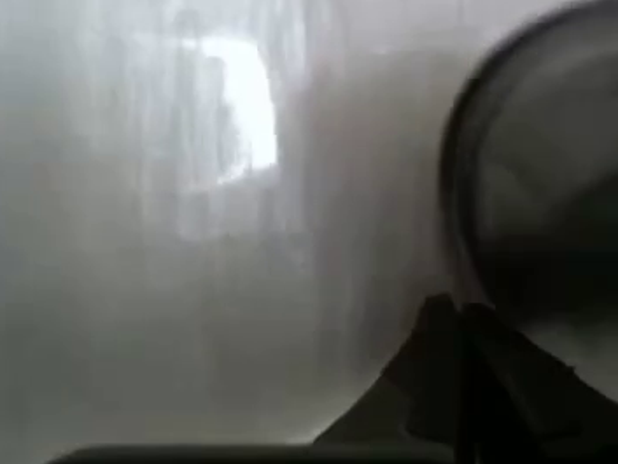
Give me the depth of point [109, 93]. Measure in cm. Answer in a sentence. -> Point [109, 93] sits about 8.9 cm away.
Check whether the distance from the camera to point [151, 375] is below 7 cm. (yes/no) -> no
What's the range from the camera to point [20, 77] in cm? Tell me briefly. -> Looks like 8.5 cm.
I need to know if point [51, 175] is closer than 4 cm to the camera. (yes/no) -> no
